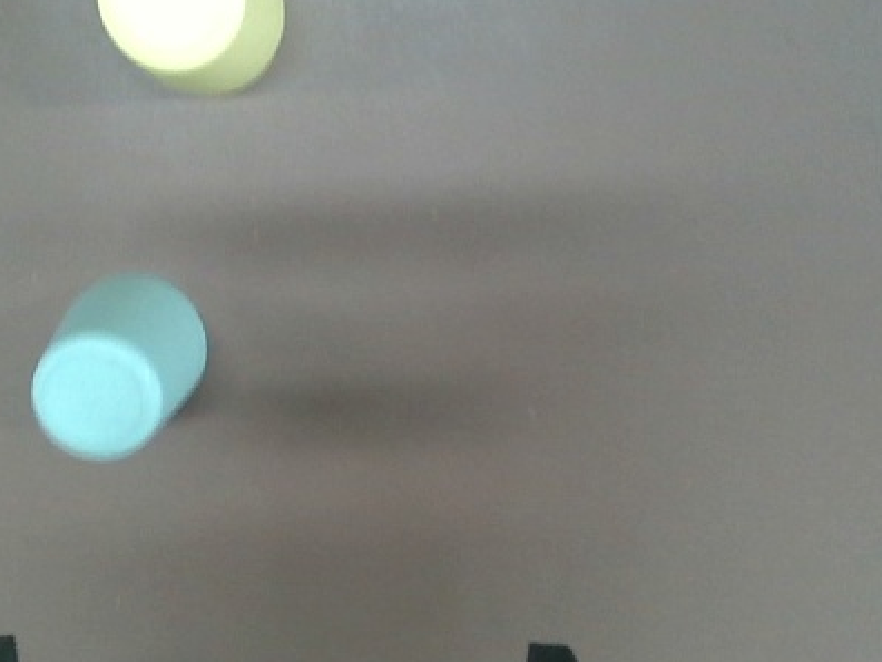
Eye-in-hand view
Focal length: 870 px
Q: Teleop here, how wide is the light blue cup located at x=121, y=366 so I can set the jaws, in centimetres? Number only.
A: 6.2
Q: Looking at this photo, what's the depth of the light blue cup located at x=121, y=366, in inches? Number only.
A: 14.2
